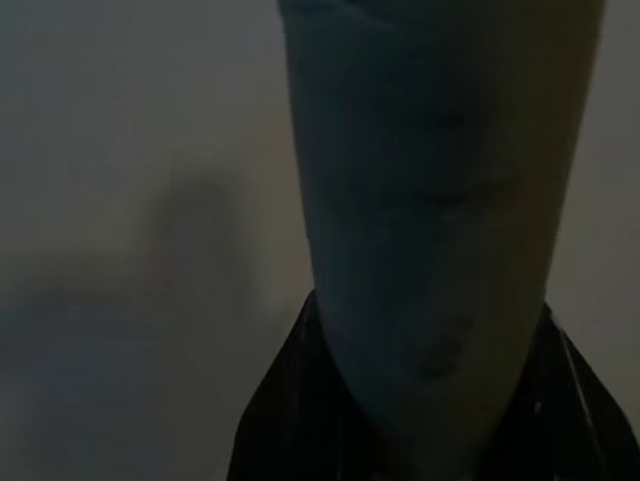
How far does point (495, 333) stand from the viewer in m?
0.063

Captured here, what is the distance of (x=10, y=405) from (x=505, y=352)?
223 mm

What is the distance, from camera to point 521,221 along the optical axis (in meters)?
0.055

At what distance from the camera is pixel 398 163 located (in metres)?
0.053

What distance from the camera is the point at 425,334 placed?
0.203 ft

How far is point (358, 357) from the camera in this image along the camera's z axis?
68mm

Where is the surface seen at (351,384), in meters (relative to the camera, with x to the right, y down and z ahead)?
(0.004, 0.015, 0.071)

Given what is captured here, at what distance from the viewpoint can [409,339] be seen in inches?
2.47

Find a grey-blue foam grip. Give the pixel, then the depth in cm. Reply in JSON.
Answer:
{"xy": [438, 195], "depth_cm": 5.3}

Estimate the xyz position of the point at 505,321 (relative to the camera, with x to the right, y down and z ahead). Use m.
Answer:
(0.018, 0.008, 0.062)

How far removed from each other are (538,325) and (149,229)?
0.164m

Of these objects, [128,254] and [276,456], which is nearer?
[276,456]

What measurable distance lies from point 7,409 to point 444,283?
0.228m

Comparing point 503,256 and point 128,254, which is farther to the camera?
point 128,254

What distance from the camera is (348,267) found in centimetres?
6.1

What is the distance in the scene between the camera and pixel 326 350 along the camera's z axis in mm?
74

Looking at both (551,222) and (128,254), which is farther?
(128,254)
